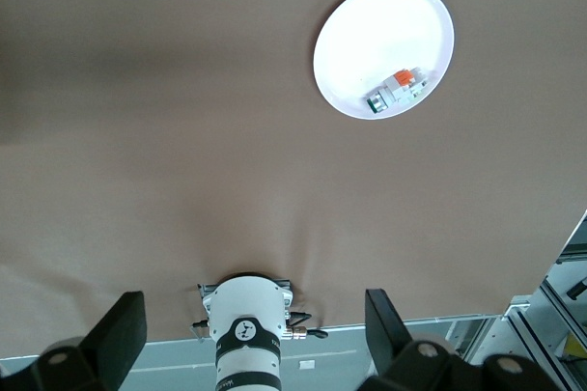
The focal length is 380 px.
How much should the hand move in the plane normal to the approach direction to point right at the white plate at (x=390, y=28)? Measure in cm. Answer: 15.6 centimetres right, then 19.2 centimetres up
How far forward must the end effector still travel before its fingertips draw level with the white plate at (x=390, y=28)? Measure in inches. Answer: 13.3 inches
